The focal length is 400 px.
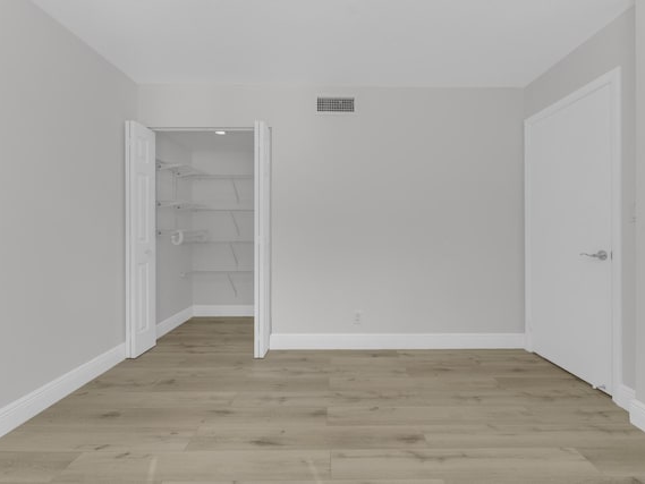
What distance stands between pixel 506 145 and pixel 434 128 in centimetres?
71

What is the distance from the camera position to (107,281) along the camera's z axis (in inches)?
132

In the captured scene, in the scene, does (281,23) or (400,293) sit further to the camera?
(400,293)

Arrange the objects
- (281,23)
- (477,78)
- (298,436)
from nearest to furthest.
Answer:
(298,436), (281,23), (477,78)

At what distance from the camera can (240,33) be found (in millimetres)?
2871

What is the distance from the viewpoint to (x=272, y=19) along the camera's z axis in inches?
106

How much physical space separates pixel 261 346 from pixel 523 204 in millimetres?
2814

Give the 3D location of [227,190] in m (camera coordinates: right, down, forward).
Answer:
(-1.35, -0.72, 5.68)

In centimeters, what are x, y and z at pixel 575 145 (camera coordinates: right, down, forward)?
(195, -74, 301)

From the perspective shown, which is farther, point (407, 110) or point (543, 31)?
point (407, 110)

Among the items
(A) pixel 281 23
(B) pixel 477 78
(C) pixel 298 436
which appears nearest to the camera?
(C) pixel 298 436

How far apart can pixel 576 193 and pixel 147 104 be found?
3.84 meters

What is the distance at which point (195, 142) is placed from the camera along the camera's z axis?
5.20m

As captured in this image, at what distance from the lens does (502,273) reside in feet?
12.5

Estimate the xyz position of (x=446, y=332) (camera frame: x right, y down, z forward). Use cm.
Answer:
(121, 89, 384)

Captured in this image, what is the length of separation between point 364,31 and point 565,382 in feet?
9.81

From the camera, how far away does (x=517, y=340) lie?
3.81 metres

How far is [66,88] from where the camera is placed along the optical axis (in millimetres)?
2858

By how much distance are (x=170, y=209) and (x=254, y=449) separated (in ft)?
11.7

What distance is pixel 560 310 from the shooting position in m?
3.25

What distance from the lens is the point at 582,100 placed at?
116 inches

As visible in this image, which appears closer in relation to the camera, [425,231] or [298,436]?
[298,436]

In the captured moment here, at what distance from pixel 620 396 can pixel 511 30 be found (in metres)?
2.60
